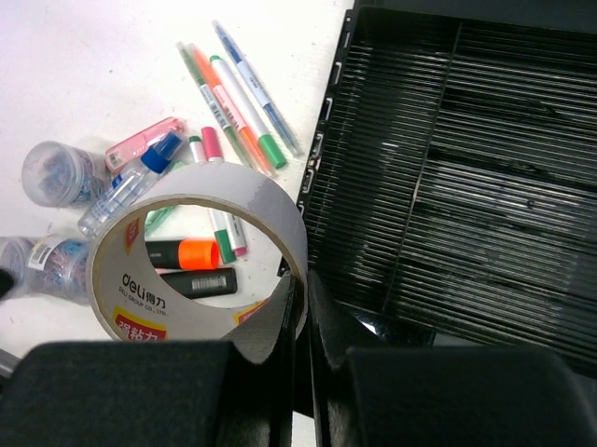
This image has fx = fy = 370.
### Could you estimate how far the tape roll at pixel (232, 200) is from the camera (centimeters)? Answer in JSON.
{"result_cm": 12.6}

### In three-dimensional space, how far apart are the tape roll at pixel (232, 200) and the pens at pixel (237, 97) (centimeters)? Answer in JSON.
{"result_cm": 23.8}

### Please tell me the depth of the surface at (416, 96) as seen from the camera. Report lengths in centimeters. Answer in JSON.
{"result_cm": 29.2}

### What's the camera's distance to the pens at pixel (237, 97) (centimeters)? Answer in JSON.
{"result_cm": 33.3}

